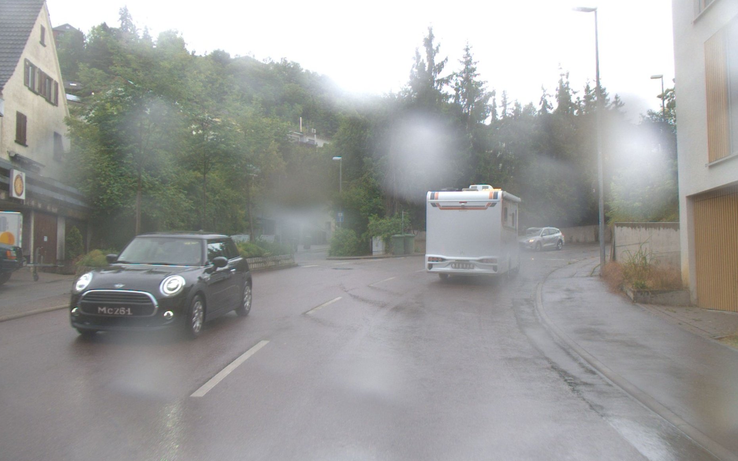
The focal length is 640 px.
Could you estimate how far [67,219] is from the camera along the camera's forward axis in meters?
31.3

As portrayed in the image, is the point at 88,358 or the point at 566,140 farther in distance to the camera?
the point at 566,140

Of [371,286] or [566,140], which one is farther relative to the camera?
[566,140]

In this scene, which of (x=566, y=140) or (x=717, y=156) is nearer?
(x=717, y=156)

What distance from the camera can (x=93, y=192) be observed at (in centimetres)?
3238

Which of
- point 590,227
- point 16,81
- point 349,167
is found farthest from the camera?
point 349,167

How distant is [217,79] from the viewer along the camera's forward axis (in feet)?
64.9

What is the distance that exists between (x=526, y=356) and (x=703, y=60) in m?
8.00

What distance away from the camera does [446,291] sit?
1773cm

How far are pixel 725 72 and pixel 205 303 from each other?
33.1 ft

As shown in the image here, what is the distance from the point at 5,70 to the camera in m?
32.7

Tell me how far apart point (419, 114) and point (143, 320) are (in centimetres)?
3408

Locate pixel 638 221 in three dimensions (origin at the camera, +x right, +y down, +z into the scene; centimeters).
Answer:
(753, -25, 1781)

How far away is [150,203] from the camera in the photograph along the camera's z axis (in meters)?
32.7

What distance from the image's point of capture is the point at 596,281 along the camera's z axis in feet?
56.5

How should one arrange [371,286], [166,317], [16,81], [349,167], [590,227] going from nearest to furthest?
[166,317] → [371,286] → [16,81] → [590,227] → [349,167]

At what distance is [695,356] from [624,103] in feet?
175

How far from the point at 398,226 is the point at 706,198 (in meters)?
24.1

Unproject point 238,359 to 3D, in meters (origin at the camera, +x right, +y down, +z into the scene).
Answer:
(-1.57, 1.48, 7.72)

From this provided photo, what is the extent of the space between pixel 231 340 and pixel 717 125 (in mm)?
9810

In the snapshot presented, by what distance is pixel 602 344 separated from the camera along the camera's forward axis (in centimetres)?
892

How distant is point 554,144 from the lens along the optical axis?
50852mm

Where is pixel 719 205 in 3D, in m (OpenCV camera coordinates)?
(6.94, -0.47, 12.58)
